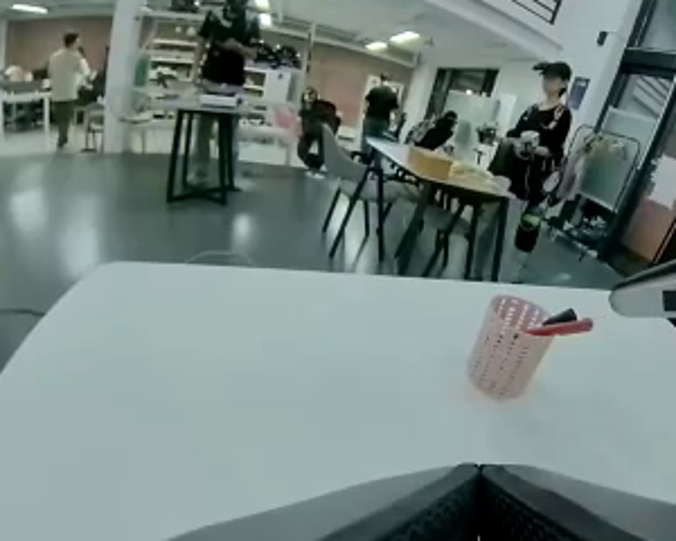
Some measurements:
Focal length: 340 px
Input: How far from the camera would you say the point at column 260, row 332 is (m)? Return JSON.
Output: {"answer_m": 0.43}
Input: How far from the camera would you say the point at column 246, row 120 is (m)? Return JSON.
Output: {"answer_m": 5.12}
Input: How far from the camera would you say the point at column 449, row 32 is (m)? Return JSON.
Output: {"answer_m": 4.55}
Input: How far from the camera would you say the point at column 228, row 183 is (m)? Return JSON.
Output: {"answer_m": 3.23}
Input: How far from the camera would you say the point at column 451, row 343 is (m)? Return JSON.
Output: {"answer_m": 0.44}
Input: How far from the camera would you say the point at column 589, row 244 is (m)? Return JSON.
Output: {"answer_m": 3.45}
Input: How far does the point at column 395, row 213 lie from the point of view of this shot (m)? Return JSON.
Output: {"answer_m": 3.21}
